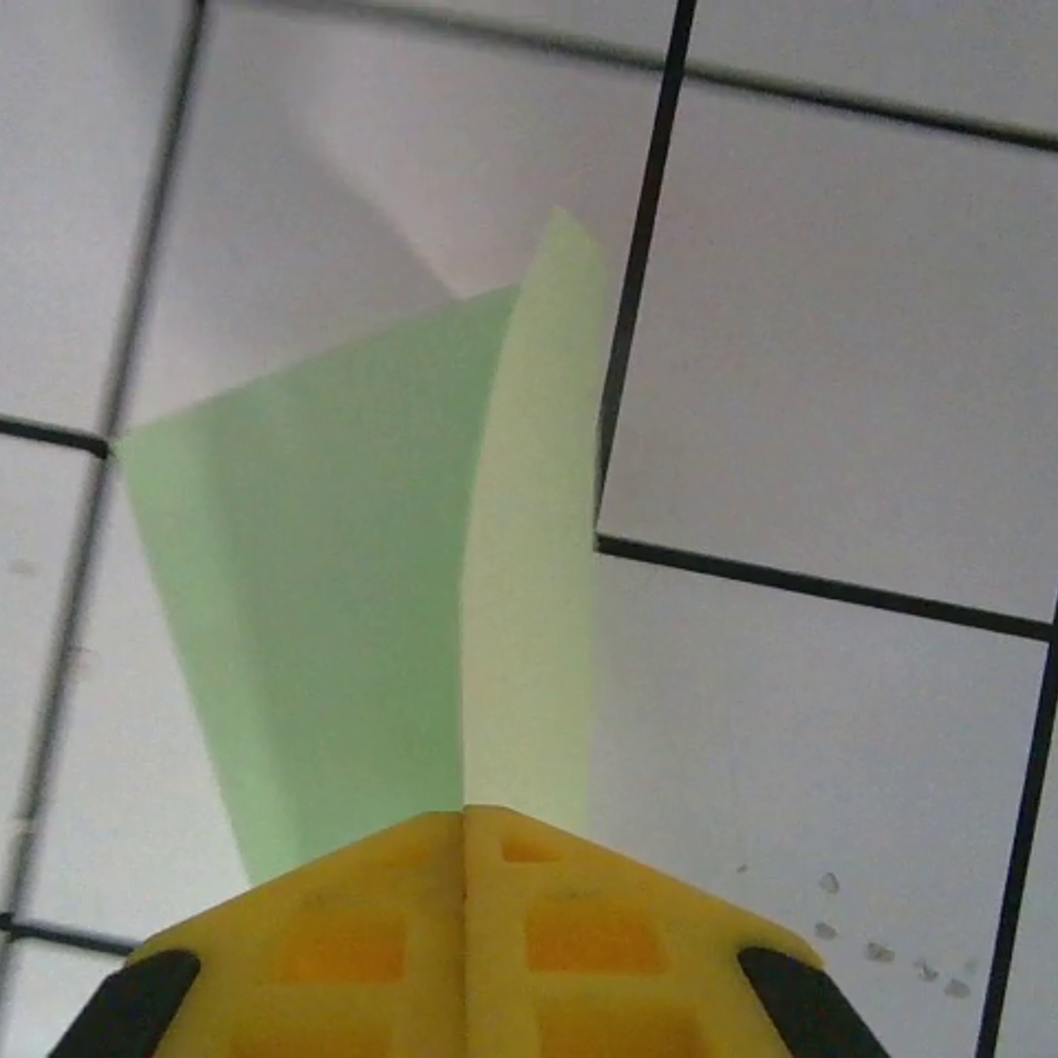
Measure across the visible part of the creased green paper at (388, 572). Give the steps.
Physical size ≈ 8.8 cm
Opposite edges: (174, 634), (589, 515)
Size in pixels = sqrt((589 - 174)^2 + (634 - 515)^2) = 432 px
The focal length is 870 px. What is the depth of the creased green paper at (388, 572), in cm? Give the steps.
Distance = focal length * physical size / size in pixels = 870 * 8.8 / 432 = 17.7 cm
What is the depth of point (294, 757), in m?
0.176
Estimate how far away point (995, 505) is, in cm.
17.8
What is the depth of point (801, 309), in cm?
17.9
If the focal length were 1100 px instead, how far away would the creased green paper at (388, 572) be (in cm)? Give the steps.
Distance = focal length * physical size / size in pixels = 1100 * 8.8 / 432 = 22.4 cm
